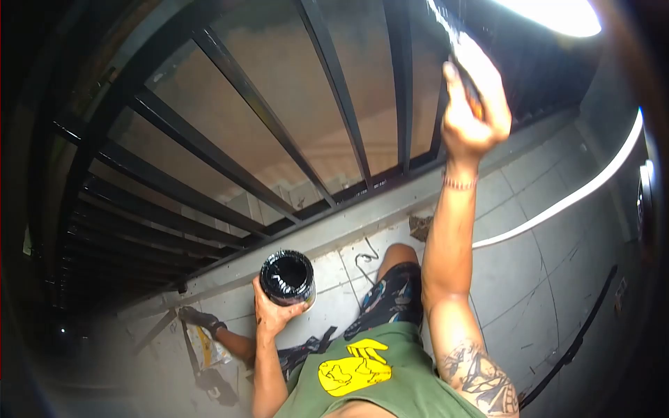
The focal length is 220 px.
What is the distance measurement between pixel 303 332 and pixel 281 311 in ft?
1.563

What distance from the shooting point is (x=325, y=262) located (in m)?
0.819

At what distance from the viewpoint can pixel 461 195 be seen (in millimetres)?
207

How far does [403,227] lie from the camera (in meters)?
0.769

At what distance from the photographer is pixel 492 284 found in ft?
1.949

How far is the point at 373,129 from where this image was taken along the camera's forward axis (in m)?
1.249

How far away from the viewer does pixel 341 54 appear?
0.946 meters

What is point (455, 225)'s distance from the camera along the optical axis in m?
0.226

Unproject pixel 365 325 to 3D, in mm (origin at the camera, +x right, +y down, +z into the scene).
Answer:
(104, 294, 515)

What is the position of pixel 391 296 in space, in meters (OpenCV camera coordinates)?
(0.175, 0.220, 0.532)

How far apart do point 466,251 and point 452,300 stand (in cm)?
7.5

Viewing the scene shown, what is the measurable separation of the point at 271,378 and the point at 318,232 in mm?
482

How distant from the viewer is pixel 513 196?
2.148 feet

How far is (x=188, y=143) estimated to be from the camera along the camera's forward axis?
0.765ft

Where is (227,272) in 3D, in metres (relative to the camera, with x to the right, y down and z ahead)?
(-0.395, 0.229, 0.776)

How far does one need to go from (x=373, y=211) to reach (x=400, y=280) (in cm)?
23.9
